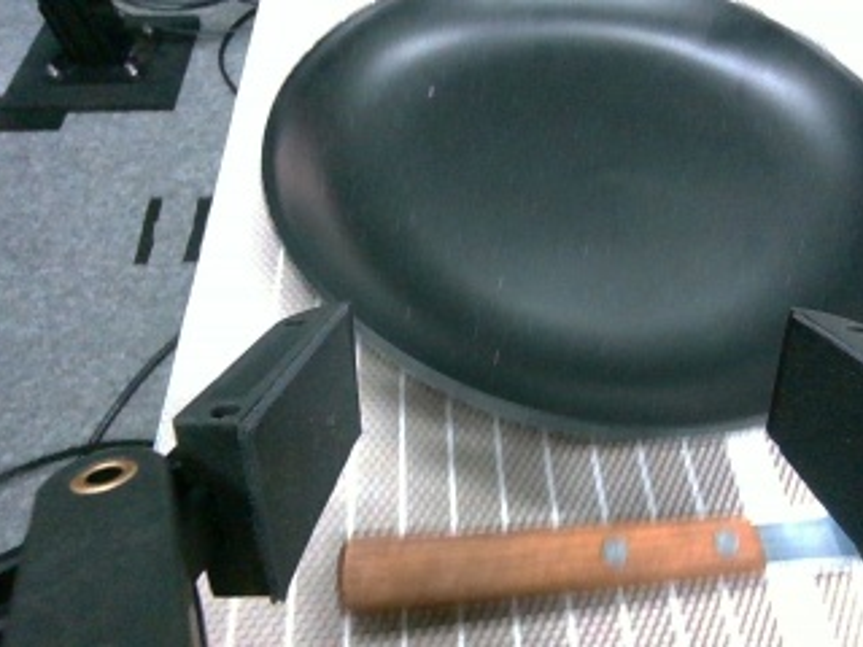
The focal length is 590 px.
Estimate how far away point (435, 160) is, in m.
0.204
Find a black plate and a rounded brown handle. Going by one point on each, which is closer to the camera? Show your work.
Black plate: pixel (578, 179), depth ≈ 20.5 cm
Rounded brown handle: pixel (400, 572), depth ≈ 12.8 cm
Comparison: 12.8 < 20.5
Answer: rounded brown handle
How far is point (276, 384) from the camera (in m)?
0.072
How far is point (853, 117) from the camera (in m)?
0.213
